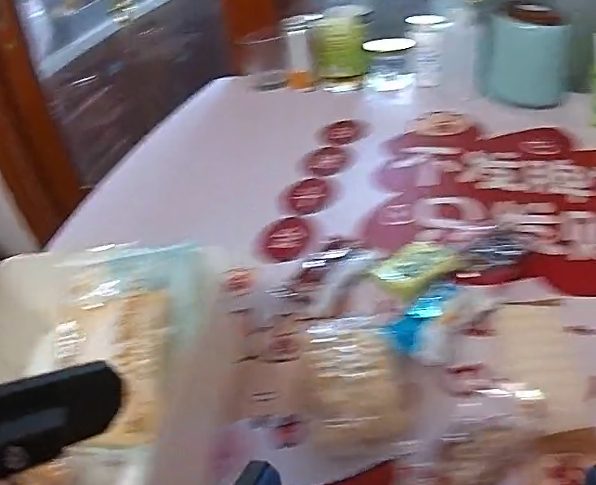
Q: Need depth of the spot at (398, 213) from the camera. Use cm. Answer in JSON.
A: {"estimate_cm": 47.8}
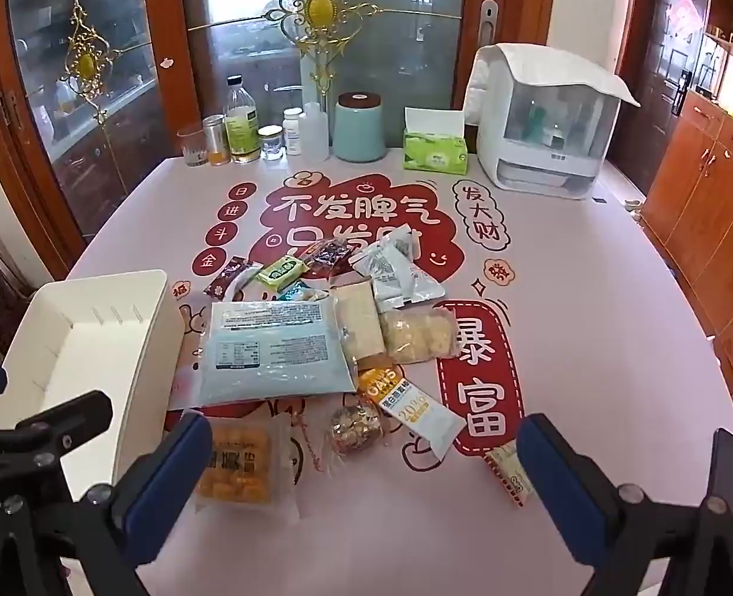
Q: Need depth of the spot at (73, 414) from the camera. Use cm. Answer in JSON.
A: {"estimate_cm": 10.0}
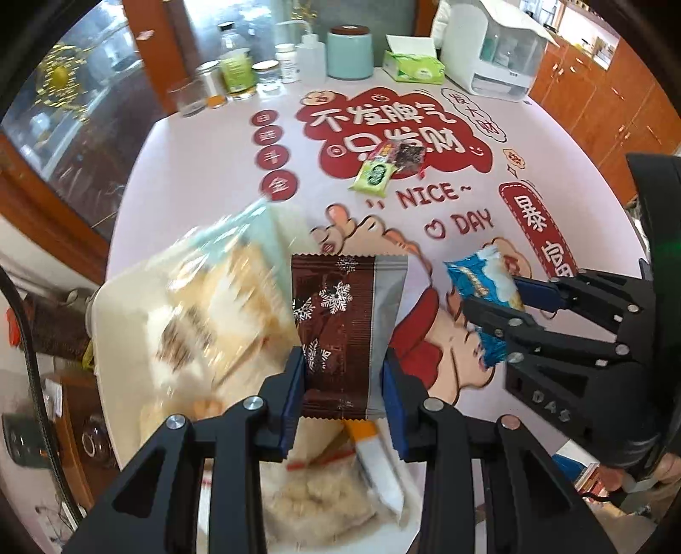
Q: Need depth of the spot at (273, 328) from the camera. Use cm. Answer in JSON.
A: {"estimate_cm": 22.1}
